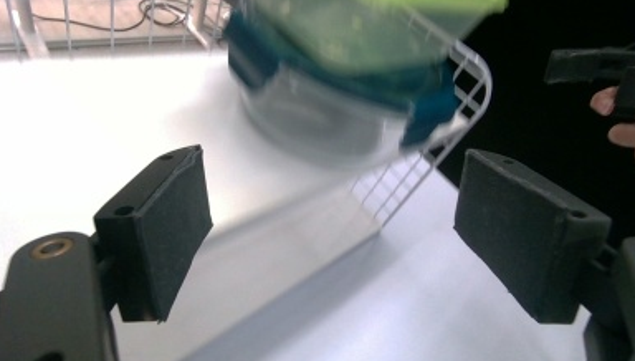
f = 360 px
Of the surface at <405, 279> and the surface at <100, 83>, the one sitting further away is the surface at <405, 279>.
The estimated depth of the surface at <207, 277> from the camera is 0.355 m.
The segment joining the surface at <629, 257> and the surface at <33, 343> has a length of 0.097 m.
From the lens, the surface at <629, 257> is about 0.067 m away.
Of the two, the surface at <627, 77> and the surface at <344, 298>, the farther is the surface at <344, 298>.
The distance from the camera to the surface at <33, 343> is 0.047 m.
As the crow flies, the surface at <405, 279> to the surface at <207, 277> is 0.254 m.
